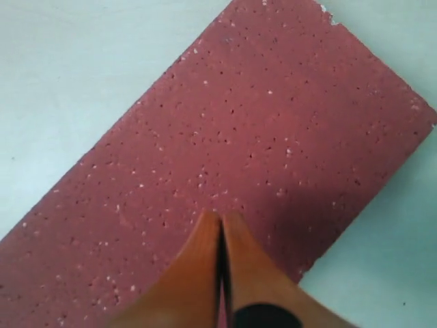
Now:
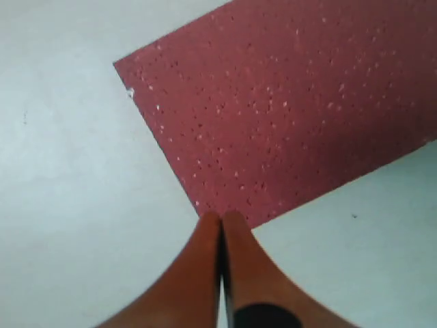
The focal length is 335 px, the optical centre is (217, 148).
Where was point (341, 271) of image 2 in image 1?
out of view
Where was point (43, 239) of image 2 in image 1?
out of view
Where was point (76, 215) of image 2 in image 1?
out of view
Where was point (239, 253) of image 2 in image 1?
on the gripper
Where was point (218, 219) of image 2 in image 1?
on the gripper
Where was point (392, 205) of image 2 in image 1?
out of view
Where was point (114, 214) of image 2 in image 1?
out of view
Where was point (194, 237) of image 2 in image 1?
on the gripper
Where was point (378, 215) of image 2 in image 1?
out of view
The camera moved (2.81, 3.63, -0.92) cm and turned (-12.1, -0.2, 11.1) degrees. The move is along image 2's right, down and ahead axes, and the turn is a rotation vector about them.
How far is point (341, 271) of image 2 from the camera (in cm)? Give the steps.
Same point in image 1: out of view, so can't triangulate
Depth by eye ≈ 25.7 cm
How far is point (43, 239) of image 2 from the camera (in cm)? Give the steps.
Same point in image 1: out of view, so can't triangulate
Depth by eye ≈ 24.7 cm
